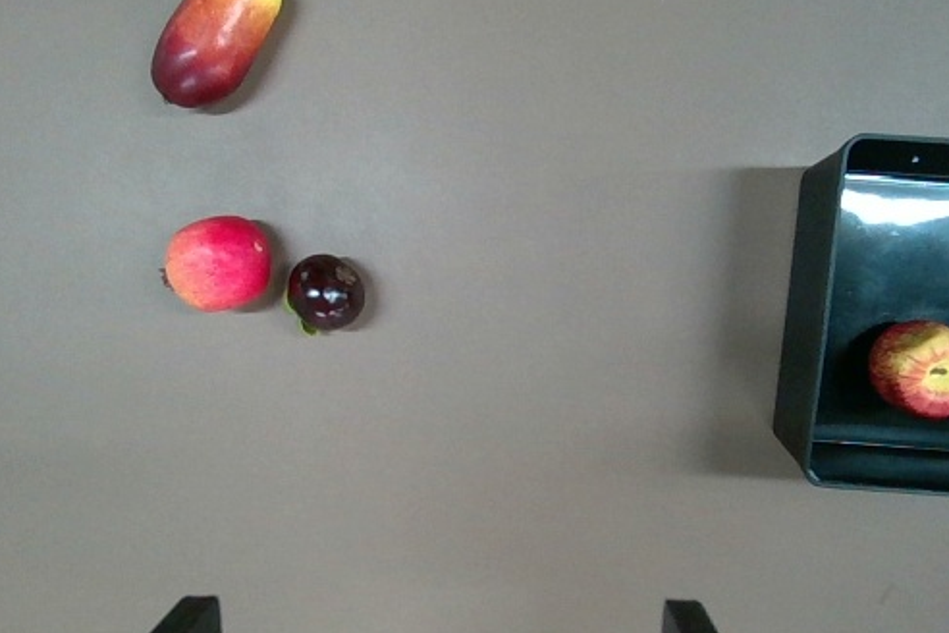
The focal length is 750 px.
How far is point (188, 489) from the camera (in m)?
0.653
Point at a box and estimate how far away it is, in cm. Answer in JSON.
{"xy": [913, 226], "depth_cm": 59.2}
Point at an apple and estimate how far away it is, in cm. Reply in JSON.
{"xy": [926, 367], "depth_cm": 54.1}
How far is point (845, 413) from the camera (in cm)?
61.4
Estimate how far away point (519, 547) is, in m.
0.642
